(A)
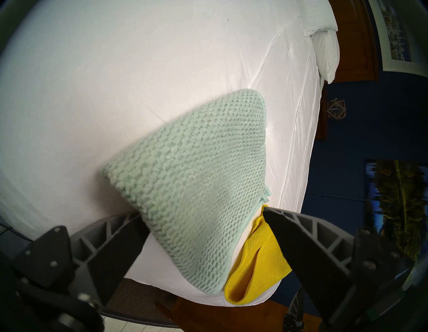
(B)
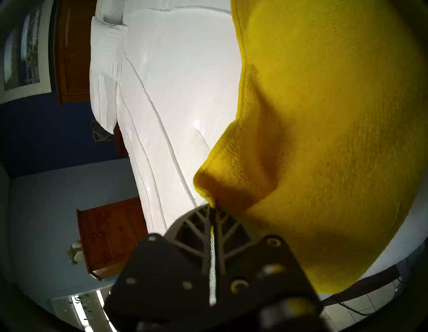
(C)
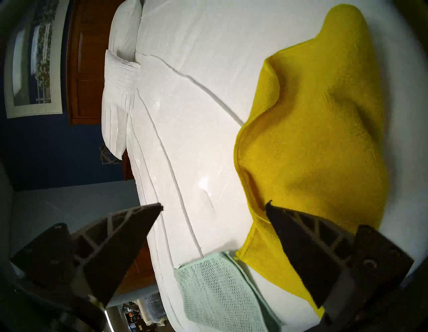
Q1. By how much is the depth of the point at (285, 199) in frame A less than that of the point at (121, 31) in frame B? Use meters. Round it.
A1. 0.36 m.

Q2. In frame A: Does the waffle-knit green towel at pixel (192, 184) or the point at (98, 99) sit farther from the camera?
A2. The waffle-knit green towel at pixel (192, 184).

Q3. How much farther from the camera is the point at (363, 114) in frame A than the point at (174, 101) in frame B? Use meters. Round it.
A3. 1.27 m.

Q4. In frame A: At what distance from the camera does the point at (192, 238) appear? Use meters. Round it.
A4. 0.12 m.

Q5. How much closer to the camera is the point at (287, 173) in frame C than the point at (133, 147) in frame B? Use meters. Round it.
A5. 0.67 m.

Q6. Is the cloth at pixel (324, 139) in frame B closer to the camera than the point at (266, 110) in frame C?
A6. Yep.

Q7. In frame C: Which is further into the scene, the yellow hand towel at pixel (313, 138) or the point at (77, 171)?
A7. The point at (77, 171).

